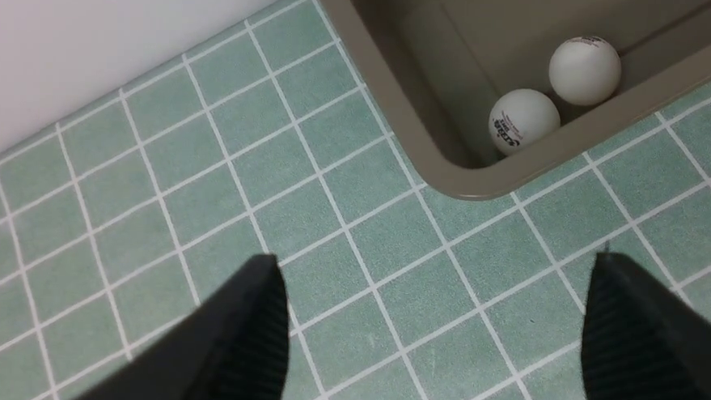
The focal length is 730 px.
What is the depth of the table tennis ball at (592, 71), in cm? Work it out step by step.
Real span ≈ 4.0 cm
Endpoints: (548, 71), (620, 71)
Apparent span = 620 − 548 = 72 px
Depth = focal length × real span / apparent span = 730 × 4.0 / 72 = 40.6 cm
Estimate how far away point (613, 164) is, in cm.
41.5
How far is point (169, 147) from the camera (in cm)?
47.4
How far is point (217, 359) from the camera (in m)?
0.08
